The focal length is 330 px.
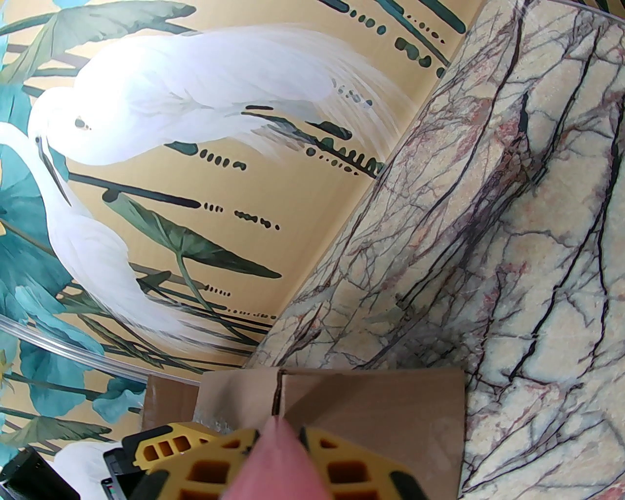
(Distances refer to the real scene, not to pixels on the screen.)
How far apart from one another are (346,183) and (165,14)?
14.94 inches

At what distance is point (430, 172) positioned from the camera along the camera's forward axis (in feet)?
1.162

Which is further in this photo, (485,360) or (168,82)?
(168,82)

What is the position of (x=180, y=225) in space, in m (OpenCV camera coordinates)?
(-0.174, -0.048, 0.547)

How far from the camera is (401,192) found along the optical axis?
40.1 cm

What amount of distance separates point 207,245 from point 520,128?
515 millimetres

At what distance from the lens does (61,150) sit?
43.2 cm

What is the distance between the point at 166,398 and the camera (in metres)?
0.500

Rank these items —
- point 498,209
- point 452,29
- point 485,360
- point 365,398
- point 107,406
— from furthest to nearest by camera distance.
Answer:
point 107,406 > point 452,29 > point 498,209 > point 485,360 > point 365,398

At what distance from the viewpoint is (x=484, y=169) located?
0.272m

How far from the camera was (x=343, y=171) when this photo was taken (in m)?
0.495

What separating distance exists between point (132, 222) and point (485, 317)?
0.544 metres

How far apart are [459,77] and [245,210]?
1.279ft

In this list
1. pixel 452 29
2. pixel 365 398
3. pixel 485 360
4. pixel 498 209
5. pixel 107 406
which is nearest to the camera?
pixel 365 398

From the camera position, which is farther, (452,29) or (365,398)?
(452,29)

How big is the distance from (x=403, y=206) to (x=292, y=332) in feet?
1.021

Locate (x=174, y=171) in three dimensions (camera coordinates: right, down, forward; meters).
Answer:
(-0.166, -0.127, 0.481)

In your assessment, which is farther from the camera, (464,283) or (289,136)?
(289,136)

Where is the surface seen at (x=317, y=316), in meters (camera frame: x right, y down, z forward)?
(0.058, 0.102, 0.521)

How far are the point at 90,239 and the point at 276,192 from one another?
37.0 centimetres

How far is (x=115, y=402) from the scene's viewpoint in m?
0.773

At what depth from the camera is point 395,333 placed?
1.106 feet

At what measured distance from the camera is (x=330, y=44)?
1.203 ft
